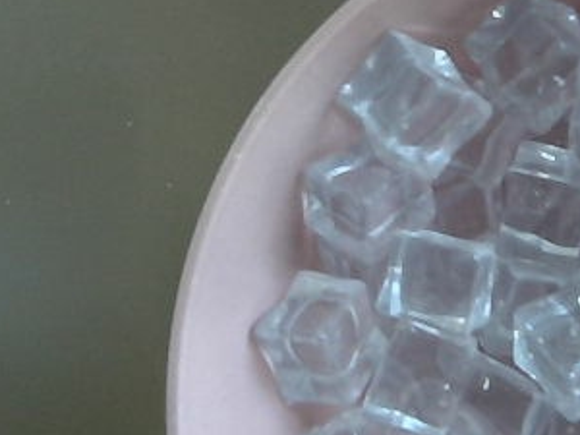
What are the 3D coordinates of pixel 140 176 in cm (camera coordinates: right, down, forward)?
(-5.1, -1.4, 31.7)

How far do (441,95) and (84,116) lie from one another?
16.3 cm

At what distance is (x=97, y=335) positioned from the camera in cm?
31.8

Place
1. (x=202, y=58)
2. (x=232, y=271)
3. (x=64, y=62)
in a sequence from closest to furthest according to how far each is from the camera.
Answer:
(x=232, y=271) < (x=202, y=58) < (x=64, y=62)

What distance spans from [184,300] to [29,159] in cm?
16.5

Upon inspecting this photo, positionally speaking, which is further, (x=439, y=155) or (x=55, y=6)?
(x=55, y=6)

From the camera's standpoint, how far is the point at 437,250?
214 mm

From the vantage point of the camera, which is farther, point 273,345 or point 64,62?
point 64,62

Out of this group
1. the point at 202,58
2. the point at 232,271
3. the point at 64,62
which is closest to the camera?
the point at 232,271

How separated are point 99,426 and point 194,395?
13.4cm

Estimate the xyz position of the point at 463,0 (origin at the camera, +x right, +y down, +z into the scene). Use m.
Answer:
(0.039, -0.050, 0.200)

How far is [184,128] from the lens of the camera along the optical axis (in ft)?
1.02

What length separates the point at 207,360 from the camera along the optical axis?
0.644 ft

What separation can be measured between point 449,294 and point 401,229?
0.02m

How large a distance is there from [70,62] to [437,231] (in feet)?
0.57

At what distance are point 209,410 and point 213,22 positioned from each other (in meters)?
0.16

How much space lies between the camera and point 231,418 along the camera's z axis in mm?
201

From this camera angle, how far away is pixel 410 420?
0.704 feet

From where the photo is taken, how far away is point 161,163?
0.31 metres

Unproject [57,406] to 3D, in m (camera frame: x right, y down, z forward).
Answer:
(-0.078, 0.064, 0.322)

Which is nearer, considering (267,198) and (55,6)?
(267,198)

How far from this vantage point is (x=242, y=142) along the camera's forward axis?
0.643 ft

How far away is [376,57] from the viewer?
8.15 inches
